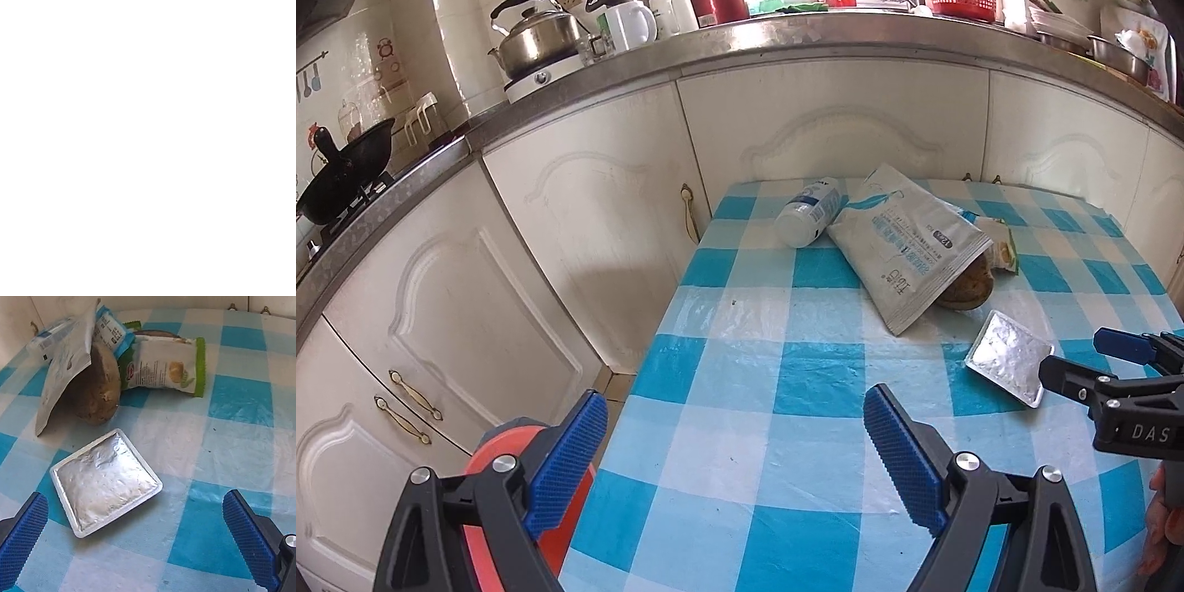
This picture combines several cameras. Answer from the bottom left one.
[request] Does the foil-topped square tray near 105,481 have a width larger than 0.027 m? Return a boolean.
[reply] true
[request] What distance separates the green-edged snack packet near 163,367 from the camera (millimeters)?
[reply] 191 mm
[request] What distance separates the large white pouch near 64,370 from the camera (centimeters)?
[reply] 18.1 cm
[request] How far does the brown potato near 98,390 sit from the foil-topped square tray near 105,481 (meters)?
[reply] 0.067 m
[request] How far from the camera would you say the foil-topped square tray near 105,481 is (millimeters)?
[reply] 151 mm
